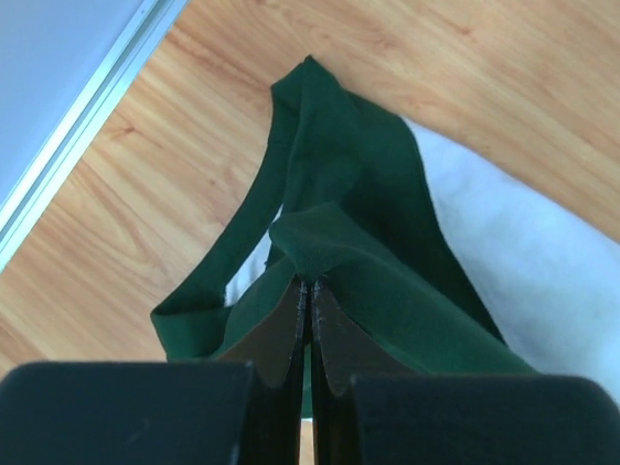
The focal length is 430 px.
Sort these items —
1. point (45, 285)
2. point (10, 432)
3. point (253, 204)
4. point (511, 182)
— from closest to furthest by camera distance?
1. point (10, 432)
2. point (511, 182)
3. point (253, 204)
4. point (45, 285)

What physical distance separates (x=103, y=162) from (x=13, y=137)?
6.6 centimetres

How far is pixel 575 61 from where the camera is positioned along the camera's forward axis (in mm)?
256

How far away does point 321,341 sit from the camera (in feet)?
0.298

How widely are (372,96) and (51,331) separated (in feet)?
0.896

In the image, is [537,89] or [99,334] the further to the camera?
[99,334]

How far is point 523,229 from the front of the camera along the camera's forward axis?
0.259 meters

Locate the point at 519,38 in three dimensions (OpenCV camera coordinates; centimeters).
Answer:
(12.7, -11.8, 25.9)

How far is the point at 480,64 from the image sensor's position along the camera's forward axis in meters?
0.262

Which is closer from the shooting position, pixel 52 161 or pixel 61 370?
pixel 61 370

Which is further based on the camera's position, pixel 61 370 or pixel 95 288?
pixel 95 288

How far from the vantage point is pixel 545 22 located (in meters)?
0.256

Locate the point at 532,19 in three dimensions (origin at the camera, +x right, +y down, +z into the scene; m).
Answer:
(0.135, -0.129, 0.257)

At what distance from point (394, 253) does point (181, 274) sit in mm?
141

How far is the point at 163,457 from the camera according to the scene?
0.096 ft

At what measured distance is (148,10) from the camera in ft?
0.977

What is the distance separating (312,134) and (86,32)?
0.566 feet

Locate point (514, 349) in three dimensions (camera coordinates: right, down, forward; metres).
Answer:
(0.123, 0.071, 0.256)

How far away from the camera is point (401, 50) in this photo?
0.874 feet

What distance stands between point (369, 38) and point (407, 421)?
10.83 inches

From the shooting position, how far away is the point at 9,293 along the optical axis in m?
0.305

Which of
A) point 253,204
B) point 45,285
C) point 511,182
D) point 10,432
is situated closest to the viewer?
point 10,432

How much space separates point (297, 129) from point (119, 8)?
0.155 m
